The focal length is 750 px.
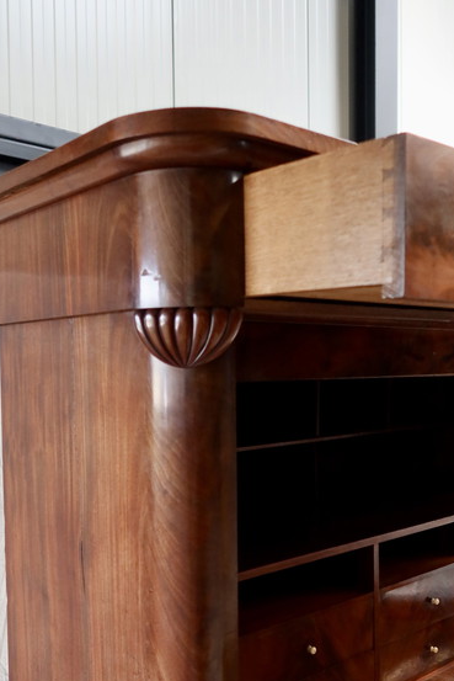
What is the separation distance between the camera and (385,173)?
0.62 meters

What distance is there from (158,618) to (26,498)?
1.04 feet

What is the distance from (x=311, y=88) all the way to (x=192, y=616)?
265 centimetres

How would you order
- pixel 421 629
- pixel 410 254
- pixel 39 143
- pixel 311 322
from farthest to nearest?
pixel 39 143 → pixel 421 629 → pixel 311 322 → pixel 410 254

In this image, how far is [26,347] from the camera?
1.01m

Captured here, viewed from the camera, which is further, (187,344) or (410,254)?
(187,344)

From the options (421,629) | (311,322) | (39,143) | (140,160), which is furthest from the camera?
(39,143)

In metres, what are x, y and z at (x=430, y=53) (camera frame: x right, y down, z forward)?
(0.96, -1.35, 3.64)

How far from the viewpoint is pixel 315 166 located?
670mm

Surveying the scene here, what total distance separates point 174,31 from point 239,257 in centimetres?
203

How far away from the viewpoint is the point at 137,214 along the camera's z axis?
0.78 meters

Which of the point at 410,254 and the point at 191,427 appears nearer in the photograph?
the point at 410,254

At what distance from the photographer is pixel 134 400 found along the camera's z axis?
2.66ft

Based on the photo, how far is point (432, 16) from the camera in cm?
367

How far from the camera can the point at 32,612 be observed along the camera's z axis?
99 centimetres

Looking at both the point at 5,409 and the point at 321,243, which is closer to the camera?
the point at 321,243

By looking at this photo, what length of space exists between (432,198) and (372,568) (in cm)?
63

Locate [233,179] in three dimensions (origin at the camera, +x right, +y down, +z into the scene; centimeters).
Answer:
(1, -16, 76)

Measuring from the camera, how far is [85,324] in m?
0.88

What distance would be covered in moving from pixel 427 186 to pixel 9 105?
5.83ft

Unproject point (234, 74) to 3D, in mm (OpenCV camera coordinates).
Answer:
(26, -949, 2755)

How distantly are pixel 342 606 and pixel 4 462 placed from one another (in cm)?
52

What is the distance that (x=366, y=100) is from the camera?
3187 mm
